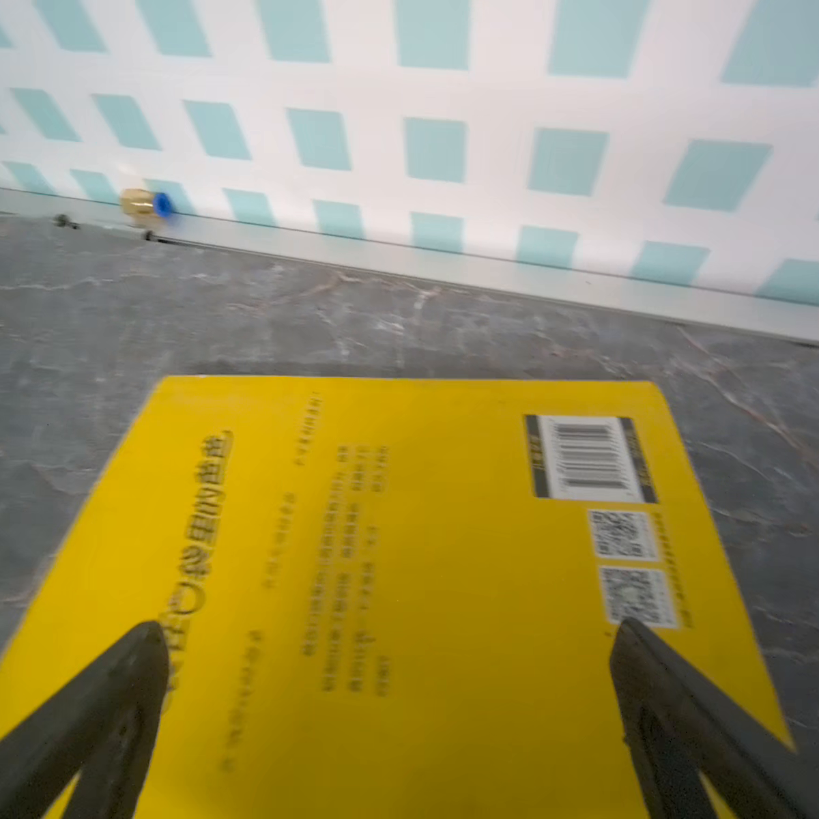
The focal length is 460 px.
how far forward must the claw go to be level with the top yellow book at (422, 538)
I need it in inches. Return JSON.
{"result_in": 2.0}
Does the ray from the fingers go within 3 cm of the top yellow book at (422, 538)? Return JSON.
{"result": true}
